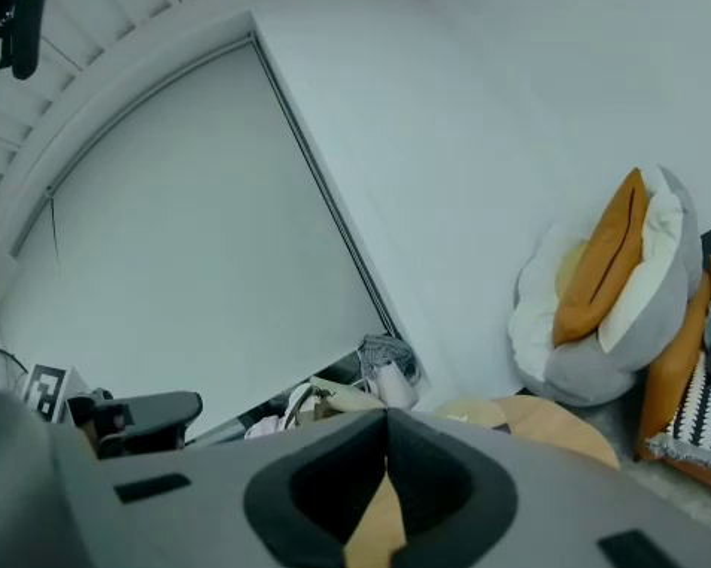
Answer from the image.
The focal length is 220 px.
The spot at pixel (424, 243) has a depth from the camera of 82.6 cm.
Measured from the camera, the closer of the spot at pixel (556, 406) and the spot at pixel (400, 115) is the spot at pixel (556, 406).
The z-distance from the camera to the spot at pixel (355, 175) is 80.0 cm.
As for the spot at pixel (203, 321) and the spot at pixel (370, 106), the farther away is the spot at pixel (203, 321).
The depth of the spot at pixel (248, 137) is 99.2 cm.
